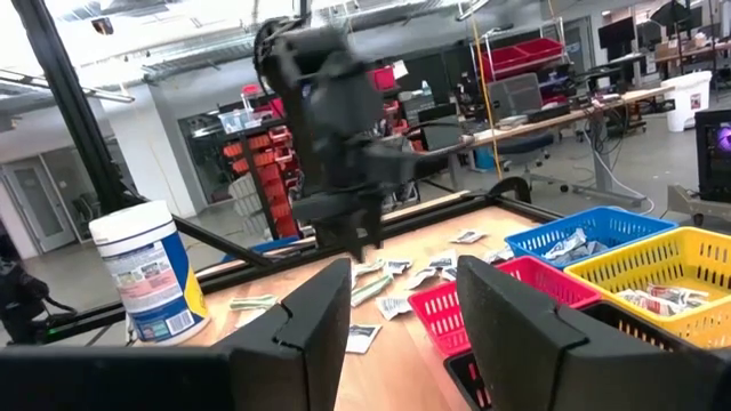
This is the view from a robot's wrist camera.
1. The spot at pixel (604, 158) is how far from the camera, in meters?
2.693 meters.
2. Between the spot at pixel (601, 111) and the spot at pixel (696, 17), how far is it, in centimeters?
457.5 centimeters.
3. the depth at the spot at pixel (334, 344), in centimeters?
7.9 centimeters.
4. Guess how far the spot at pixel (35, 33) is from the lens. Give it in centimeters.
60.7 centimeters.
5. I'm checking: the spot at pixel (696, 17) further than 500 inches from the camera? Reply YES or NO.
NO.
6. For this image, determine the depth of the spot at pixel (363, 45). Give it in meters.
4.977 meters.
